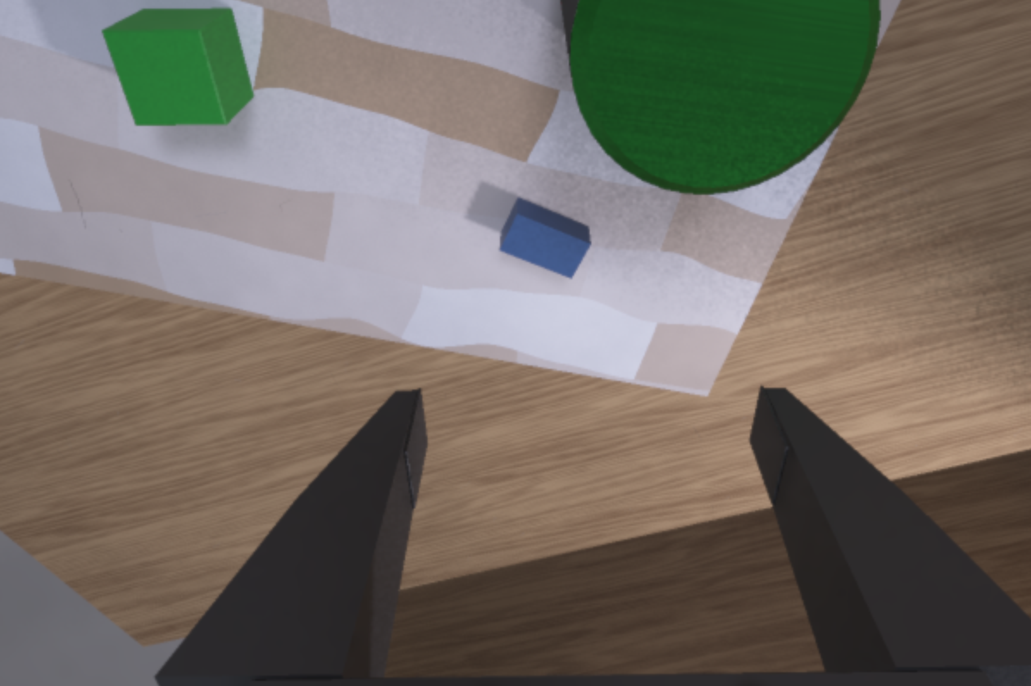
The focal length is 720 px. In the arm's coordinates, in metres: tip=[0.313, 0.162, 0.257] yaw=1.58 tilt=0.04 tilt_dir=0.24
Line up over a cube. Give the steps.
Cube: pixel (180, 66)
Going straight down, the gripper lands at: (563, 134)
Gap right in the picture ≈ -0.131 m
Gap up in the picture ≈ 0.037 m
Picture right, in the arm's axes = (cos(yaw), sin(yaw)) = (cos(1.58), sin(1.58)) = (-0.009, 1.000)
Picture up, in the arm's axes = (-sin(yaw), cos(yaw)) = (-1.000, -0.009)
Move = gap right × picture right + gap up × picture up = -0.131 × (-0.009, 1.000) + 0.037 × (-1.000, -0.009) = (-0.036, -0.131) m
New position = tip + move = (0.313, 0.162) + (-0.036, -0.131) = (0.277, 0.031) m
Distance to move = √((-0.036)² + (-0.131)²) = 0.136 m
Lined up to begin with (within 0.02 m)? 0.136 ≥ 0.02, so no
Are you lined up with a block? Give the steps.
Block: pixel (545, 238)
Going straight down, the gripper lands at: (563, 134)
Gap right in the picture ≈ -0.007 m
Gap up in the picture ≈ -0.039 m
Picture right, in the arm's axes = (cos(yaw), sin(yaw)) = (cos(1.58), sin(1.58)) = (-0.009, 1.000)
Picture up, in the arm's axes = (-sin(yaw), cos(yaw)) = (-1.000, -0.009)
Move = gap right × picture right + gap up × picture up = -0.007 × (-0.009, 1.000) + (-0.039) × (-1.000, -0.009) = (0.039, -0.007) m
New position = tip + move = (0.313, 0.162) + (0.039, -0.007) = (0.352, 0.155) m
Distance to move = √(0.039² + (-0.007)²) = 0.040 m
Lined up (within 0.02 m)? 0.040 ≥ 0.02, so no
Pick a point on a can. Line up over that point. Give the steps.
Can: pixel (714, 21)
Going straight down, the gripper lands at: (563, 134)
Gap right in the picture ≈ 0.031 m
Gap up in the picture ≈ 0.069 m
Picture right, in the arm's axes = (cos(yaw), sin(yaw)) = (cos(1.58), sin(1.58)) = (-0.009, 1.000)
Picture up, in the arm's axes = (-sin(yaw), cos(yaw)) = (-1.000, -0.009)
Move = gap right × picture right + gap up × picture up = 0.031 × (-0.009, 1.000) + 0.069 × (-1.000, -0.009) = (-0.069, 0.030) m
New position = tip + move = (0.313, 0.162) + (-0.069, 0.030) = (0.244, 0.192) m
Distance to move = √((-0.069)² + 0.030²) = 0.075 m
Lined up to begin with (within 0.02 m)? 0.075 ≥ 0.02, so no
